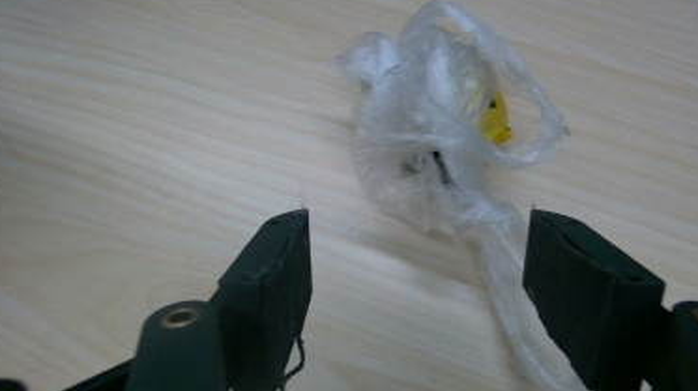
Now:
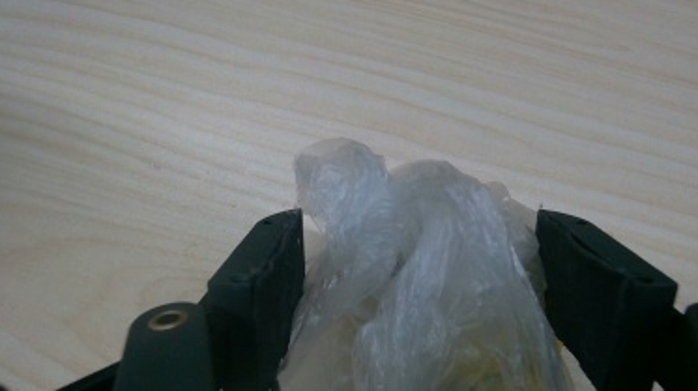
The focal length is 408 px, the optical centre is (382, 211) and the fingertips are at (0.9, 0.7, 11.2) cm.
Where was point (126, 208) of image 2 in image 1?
[140, 228]
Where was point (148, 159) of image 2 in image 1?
[159, 190]
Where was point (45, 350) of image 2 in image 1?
[77, 336]
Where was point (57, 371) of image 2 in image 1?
[86, 353]
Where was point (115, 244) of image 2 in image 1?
[131, 256]
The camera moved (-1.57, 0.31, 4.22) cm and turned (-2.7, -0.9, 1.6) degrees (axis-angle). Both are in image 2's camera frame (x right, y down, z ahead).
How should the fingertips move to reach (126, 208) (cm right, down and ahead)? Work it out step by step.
In image 1: (140, 228)
Lens distortion: small
With the camera's turn undone = (140, 228) rotated by (2.7, 0.9, -1.6) degrees = (149, 215)
Disparity in x = 149 - 126 = 23 px
Pixels from centre = 149 - 382 = -233 px
Depth = (focal length * move right - pixels from centre * move ahead) / disparity = (408 * (-1.57) - (-233) * 4.22) / 23 = (-640.56 - (-983.26)) / 23 = 342.7 / 23 = 14.9 cm
Right of the camera: about -9.5 cm
Down from the camera: about -0.1 cm
Offset = (right, down, depth) - fingertips = (-9.5, -0.1, 14.9) - (0.9, 0.7, 11.2) = (-10.4, -0.8, 3.7) cm
Between the fingers? no
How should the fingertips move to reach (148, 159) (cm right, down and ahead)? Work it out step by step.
In image 1: (159, 190)
Lens distortion: small
With the camera's turn undone = (159, 190) rotated by (2.7, 0.9, -1.6) degrees = (166, 177)
Disparity in x = 166 - 148 = 18 px
Pixels from centre = 166 - 382 = -216 px
Depth = (focal length * move right - pixels from centre * move ahead) / disparity = (408 * (-1.57) - (-216) * 4.22) / 18 = (-640.56 - (-911.52)) / 18 = 270.96 / 18 = 15.1 cm
Right of the camera = (x - centre x) * depth / focal length = (148 - 382) * 15.1 / 408 = -8.7 cm
Down from the camera = (y - centre y) * depth / focal length = (159 - 211) * 15.1 / 408 = -1.9 cm
Offset = (right, down, depth) - fingertips = (-8.7, -1.9, 15.1) - (0.9, 0.7, 11.2) = (-9.6, -2.6, 3.9) cm
Between the fingers? no
